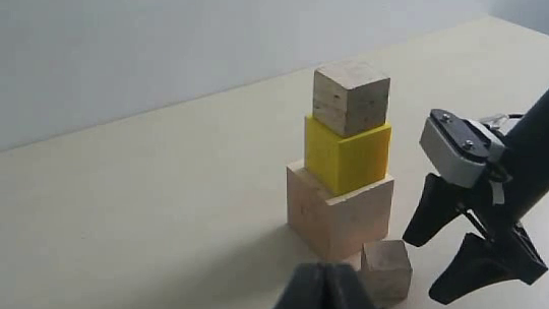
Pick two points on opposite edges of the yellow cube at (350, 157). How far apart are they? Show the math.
Actual size: about 8.1 cm
Edge pixels: (305, 154), (387, 161)
Size in pixels = sqrt((387 - 305)^2 + (161 - 154)^2) = 82 px
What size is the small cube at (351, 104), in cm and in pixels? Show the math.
Actual size: about 7.0 cm
Edge pixels: (351, 61), (351, 135)
Size in pixels = 135 - 61 = 74 px
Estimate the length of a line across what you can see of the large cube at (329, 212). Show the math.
Actual size: about 10.8 cm
Edge pixels: (288, 207), (389, 220)
Size in pixels = sqrt((389 - 288)^2 + (220 - 207)^2) = 102 px
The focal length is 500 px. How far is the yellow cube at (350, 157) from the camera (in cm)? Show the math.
Distance = focal length * actual size / size in pixels = 500 * 8.1 / 82 = 49.4 cm
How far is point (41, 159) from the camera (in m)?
0.654
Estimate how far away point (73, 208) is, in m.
0.574
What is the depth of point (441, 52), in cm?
97.2
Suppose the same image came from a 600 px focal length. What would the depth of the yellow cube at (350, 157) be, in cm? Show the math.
Distance = focal length * actual size / size in pixels = 600 * 8.1 / 82 = 59.3 cm
